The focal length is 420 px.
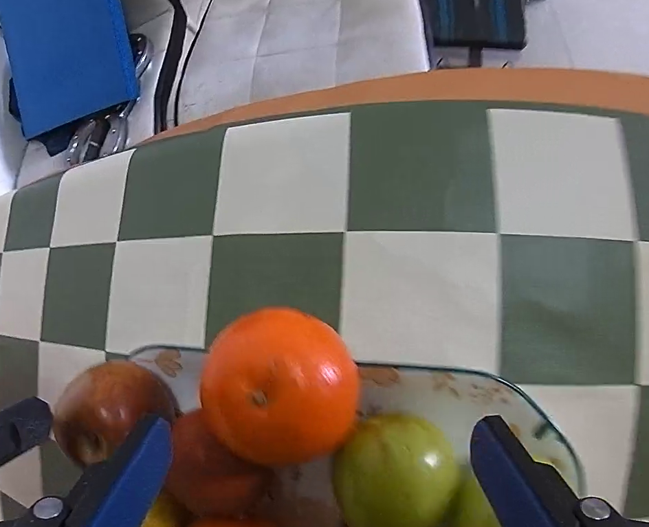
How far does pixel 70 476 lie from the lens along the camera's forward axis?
9.73 inches

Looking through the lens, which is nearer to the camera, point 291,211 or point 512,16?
point 291,211

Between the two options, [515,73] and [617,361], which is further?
[515,73]

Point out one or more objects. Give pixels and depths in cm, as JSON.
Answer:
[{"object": "white plate", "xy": [529, 408], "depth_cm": 15.9}]

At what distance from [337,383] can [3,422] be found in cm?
12.9

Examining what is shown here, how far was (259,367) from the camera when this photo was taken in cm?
14.4

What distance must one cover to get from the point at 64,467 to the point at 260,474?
198mm

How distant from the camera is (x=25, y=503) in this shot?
0.841 feet

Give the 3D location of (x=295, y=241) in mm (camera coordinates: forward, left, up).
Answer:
(234, 16, 12)

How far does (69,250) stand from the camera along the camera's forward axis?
0.284 metres

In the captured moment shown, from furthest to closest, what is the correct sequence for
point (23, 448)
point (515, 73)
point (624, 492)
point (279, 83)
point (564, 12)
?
1. point (564, 12)
2. point (279, 83)
3. point (515, 73)
4. point (624, 492)
5. point (23, 448)

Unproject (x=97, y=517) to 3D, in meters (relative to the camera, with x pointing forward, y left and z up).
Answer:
(0.066, 0.047, -0.051)

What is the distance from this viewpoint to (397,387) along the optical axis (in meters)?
0.182

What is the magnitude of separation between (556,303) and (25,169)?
104.1 centimetres

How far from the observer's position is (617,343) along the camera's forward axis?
0.579ft

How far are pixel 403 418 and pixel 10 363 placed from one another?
1.085 ft

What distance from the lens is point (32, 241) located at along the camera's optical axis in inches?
11.87

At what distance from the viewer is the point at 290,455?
0.145 meters
